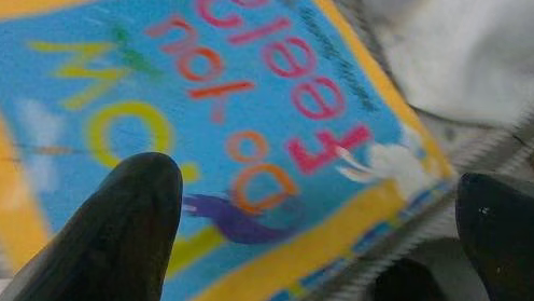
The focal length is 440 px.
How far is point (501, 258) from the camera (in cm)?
8.4
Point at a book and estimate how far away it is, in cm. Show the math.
Position in the image: (268, 103)
Edge pixels: (0, 242), (332, 2)
Size in the image = √((332 − 0)² + (242 − 2)²) = 410 px
Real size ≈ 18.0 cm
Distance = focal length × real size ÷ size in the image = 440 × 18.0 ÷ 410 = 19.3 cm
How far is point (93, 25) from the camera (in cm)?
17.8
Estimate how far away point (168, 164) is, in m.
0.093
